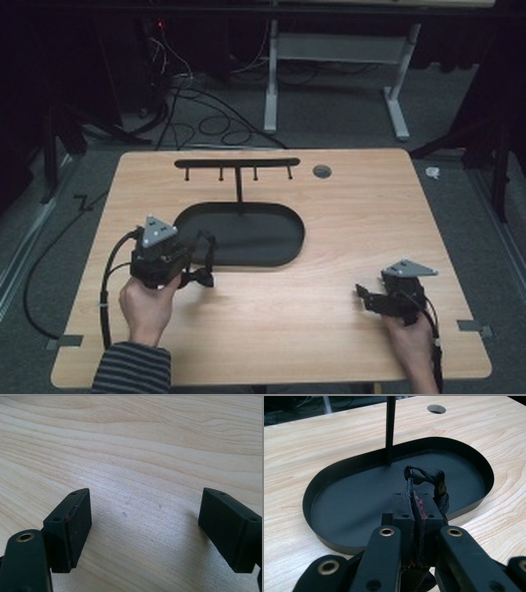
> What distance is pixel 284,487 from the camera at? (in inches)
11.1
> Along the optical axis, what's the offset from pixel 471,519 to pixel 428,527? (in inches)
-7.4
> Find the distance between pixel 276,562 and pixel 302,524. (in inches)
2.1
